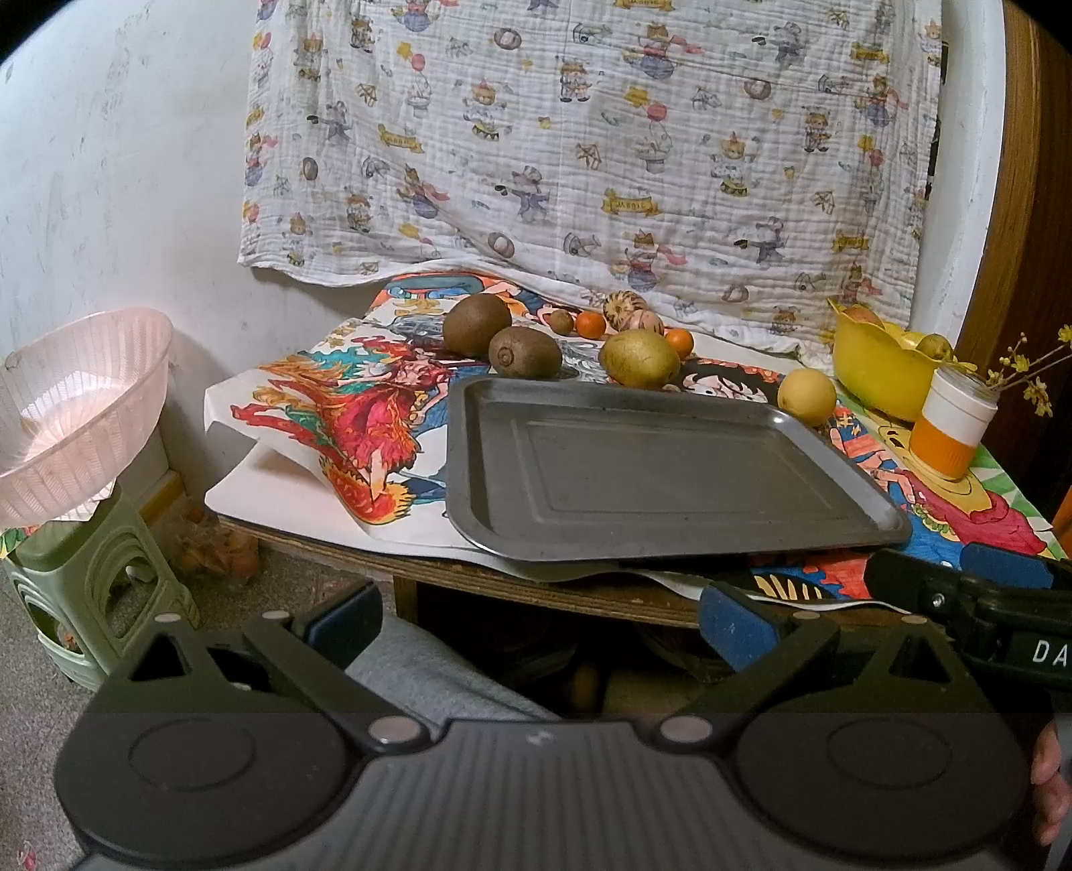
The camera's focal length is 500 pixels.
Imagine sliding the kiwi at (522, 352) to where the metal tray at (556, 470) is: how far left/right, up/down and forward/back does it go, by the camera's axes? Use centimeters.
2.3 cm right, then 9.1 cm down, then 8.2 cm back
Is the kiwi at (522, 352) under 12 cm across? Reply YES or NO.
YES
